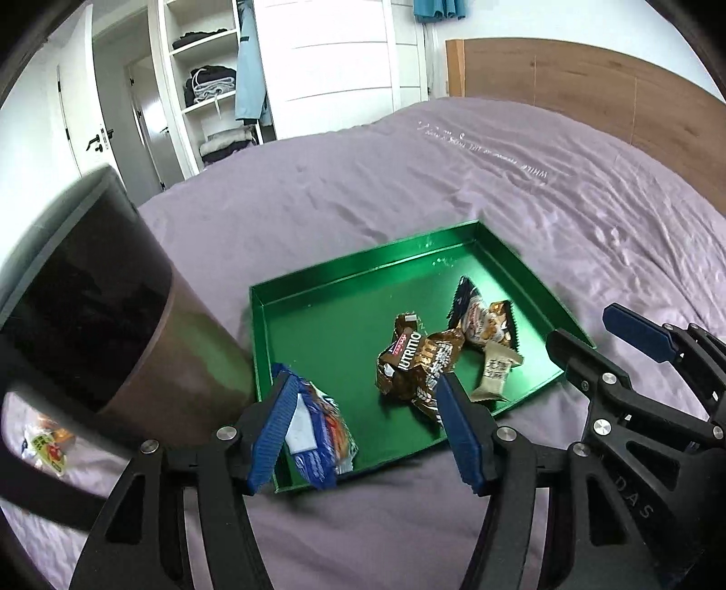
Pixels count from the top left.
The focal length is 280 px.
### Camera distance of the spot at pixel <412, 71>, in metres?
About 1.190m.

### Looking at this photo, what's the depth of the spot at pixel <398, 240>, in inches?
About 14.0in.

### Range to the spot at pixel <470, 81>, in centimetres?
About 97.6cm.

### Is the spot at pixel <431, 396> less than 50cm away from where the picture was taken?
Yes.

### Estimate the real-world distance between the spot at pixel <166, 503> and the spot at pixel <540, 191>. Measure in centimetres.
About 60.2cm.

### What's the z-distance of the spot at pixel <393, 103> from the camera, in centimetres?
About 128.4cm.

